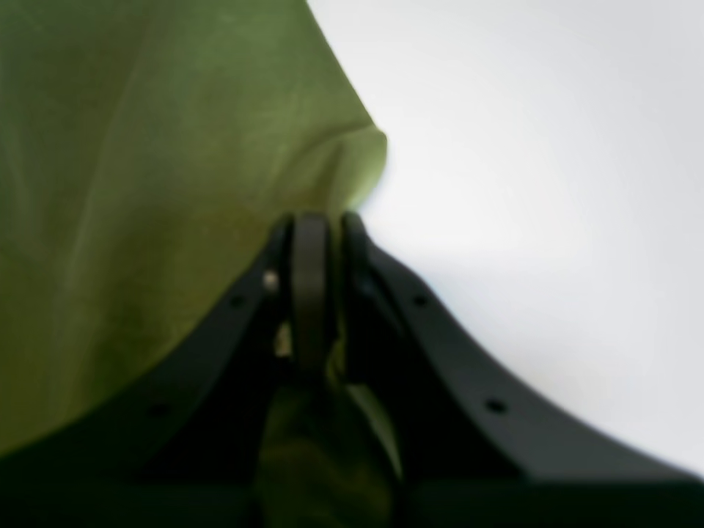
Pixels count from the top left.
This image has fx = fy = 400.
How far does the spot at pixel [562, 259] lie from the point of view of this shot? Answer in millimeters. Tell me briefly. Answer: Along the camera's viewing axis, the spot at pixel [562, 259] is 125 mm out.
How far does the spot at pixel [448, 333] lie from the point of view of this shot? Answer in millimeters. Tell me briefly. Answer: Along the camera's viewing axis, the spot at pixel [448, 333] is 75 mm out.
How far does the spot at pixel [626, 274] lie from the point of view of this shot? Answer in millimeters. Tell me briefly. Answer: Along the camera's viewing axis, the spot at pixel [626, 274] is 122 mm out.
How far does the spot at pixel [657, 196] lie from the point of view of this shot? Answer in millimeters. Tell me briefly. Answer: Along the camera's viewing axis, the spot at pixel [657, 196] is 125 mm out.
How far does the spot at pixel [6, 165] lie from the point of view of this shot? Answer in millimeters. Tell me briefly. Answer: Along the camera's viewing axis, the spot at pixel [6, 165] is 139 mm out.
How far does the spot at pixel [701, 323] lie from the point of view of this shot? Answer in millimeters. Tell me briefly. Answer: Along the camera's viewing axis, the spot at pixel [701, 323] is 117 mm out.
